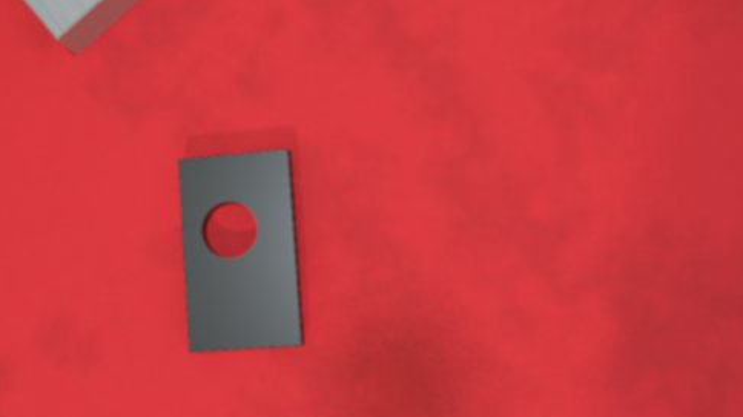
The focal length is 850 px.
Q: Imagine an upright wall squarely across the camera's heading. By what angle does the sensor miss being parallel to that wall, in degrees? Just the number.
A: 84
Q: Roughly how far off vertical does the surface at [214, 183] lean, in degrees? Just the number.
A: 90
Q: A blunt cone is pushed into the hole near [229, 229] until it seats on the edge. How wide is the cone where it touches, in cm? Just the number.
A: 2.3
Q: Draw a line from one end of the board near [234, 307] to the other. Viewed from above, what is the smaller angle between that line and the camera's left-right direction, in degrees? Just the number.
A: 86
